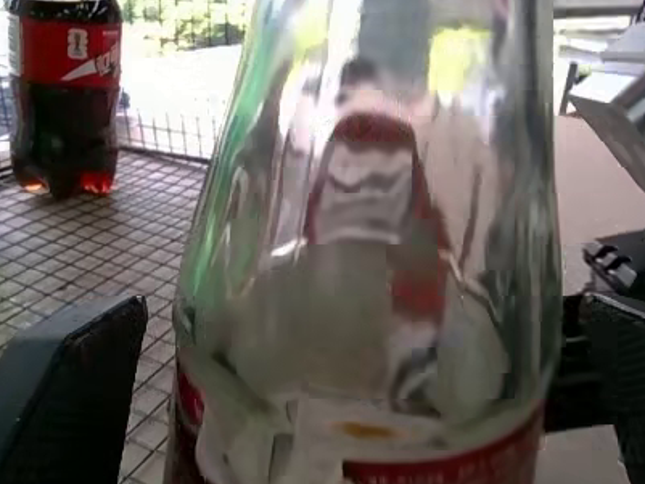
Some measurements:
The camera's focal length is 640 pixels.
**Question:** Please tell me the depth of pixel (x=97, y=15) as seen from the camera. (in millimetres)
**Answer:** 356

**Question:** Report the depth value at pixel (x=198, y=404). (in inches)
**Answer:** 2.7

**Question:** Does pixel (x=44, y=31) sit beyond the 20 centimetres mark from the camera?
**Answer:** Yes

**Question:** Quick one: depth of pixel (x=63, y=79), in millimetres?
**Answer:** 358

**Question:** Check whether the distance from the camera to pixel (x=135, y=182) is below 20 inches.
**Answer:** Yes

